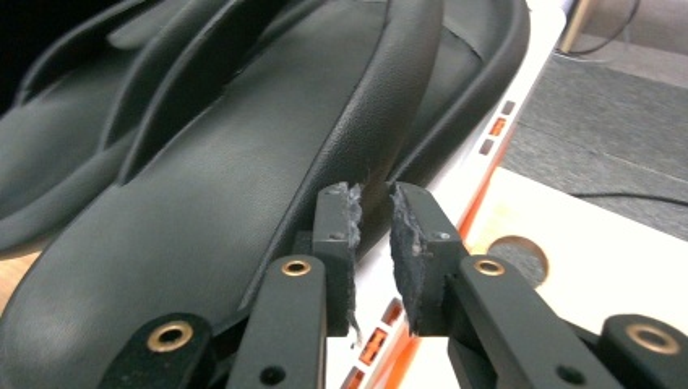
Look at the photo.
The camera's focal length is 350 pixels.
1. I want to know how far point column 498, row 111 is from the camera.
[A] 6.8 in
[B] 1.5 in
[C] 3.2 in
[A] 6.8 in
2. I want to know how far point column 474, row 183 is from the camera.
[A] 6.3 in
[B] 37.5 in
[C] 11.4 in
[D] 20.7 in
[A] 6.3 in
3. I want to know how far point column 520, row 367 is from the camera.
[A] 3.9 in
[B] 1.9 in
[B] 1.9 in
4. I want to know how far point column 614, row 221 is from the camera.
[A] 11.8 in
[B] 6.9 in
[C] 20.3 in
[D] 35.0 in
[A] 11.8 in
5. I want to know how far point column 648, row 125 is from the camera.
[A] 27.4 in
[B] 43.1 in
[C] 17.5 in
[B] 43.1 in
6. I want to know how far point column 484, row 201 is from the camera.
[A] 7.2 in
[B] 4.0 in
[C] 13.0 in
[C] 13.0 in
